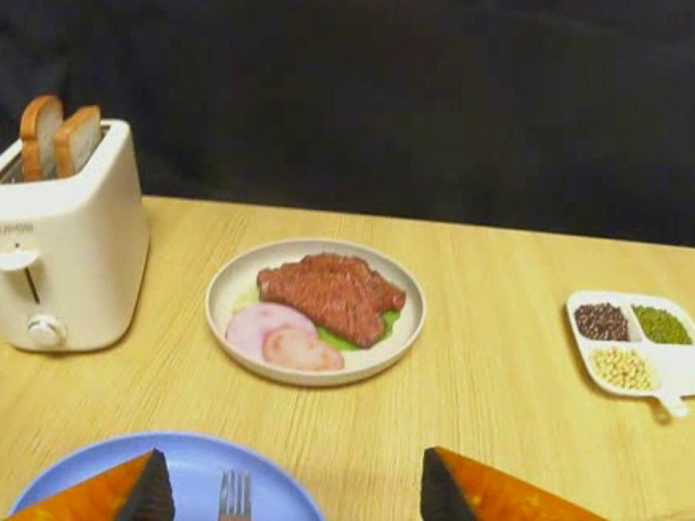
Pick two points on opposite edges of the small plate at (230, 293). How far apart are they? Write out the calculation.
Real size ~ 20.7 cm
Edge pixels: (206, 312), (424, 312)
Apparent size = 424 - 206 = 218 px
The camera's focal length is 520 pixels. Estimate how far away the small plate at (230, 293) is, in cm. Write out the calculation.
Distance from the camera = focal length * real size / apparent size = 520 * 20.7 / 218 = 49.4 cm
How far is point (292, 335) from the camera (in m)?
0.454
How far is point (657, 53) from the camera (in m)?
0.538
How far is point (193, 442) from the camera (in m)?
0.335
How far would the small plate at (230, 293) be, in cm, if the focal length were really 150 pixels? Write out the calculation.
Distance from the camera = focal length * real size / apparent size = 150 * 20.7 / 218 = 14.2 cm
